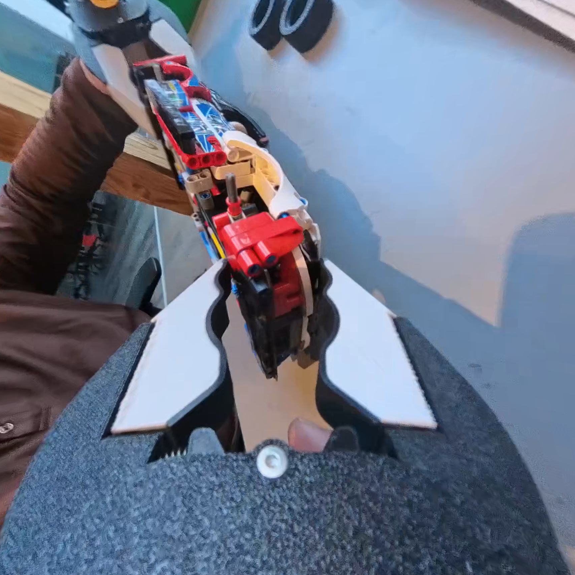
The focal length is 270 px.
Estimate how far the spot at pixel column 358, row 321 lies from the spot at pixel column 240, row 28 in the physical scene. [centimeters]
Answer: approx. 43.0 cm
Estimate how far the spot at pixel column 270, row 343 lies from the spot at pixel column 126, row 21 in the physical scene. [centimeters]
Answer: approx. 34.2 cm
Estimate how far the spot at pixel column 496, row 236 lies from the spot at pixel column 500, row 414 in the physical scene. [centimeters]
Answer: approx. 8.3 cm
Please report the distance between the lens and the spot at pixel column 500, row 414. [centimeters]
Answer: approx. 12.7 cm
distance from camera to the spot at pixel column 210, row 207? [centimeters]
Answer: approx. 16.9 cm
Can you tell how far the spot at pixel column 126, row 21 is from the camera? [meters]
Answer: approx. 0.256 m
